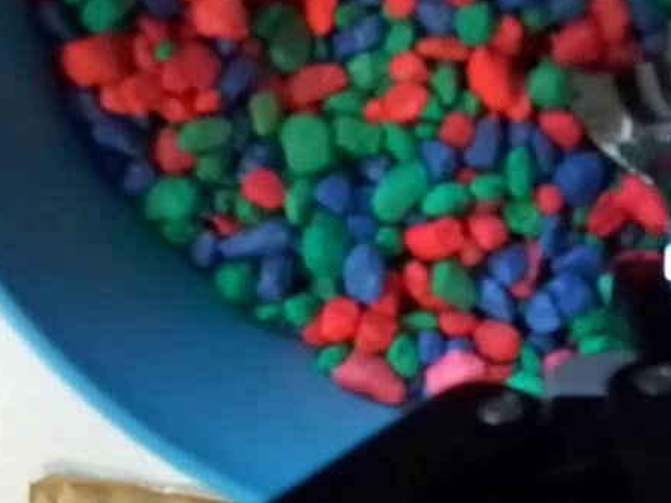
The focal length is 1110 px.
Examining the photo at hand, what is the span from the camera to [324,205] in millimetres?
165

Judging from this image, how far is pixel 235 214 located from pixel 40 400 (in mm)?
77

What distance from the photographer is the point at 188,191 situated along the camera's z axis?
161 mm

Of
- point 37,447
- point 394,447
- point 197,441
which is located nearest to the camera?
point 394,447

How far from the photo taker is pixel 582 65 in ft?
0.53

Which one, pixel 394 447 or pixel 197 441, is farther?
pixel 197 441

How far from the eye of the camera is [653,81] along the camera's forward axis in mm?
161

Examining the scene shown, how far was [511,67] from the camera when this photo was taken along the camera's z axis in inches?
6.45

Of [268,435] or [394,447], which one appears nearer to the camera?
[394,447]

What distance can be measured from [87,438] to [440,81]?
0.350 feet

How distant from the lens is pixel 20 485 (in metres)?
0.23

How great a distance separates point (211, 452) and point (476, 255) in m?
0.05

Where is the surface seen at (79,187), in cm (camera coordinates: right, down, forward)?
(-3.4, -0.9, 15.7)

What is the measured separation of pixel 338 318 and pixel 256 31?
1.73 inches

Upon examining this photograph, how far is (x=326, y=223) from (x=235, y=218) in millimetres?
13

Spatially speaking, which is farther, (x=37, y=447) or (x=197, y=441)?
(x=37, y=447)

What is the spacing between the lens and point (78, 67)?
0.503ft

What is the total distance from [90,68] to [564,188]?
0.07 m

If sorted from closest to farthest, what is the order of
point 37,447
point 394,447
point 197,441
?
point 394,447
point 197,441
point 37,447

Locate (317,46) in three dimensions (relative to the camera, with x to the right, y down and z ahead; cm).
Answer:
(-0.2, -3.1, 16.9)

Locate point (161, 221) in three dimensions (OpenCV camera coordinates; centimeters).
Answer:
(-2.5, -0.4, 16.4)

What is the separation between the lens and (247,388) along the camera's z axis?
6.39 inches

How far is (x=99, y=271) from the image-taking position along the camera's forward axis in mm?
156
